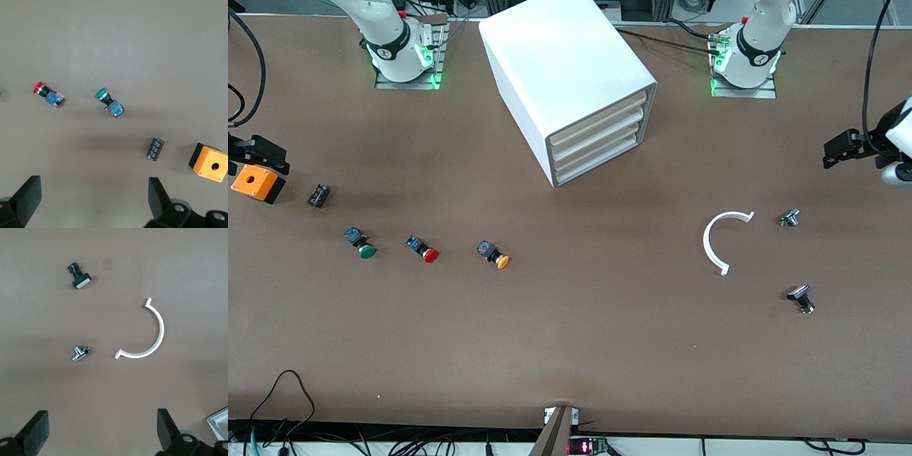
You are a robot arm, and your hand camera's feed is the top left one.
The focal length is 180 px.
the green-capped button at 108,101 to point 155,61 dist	16.8 centimetres
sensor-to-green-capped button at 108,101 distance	50.4 centimetres
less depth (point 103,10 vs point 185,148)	point 103,10
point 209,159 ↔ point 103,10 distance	48.5 centimetres
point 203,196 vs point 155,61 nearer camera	point 155,61
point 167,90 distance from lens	52.3 centimetres
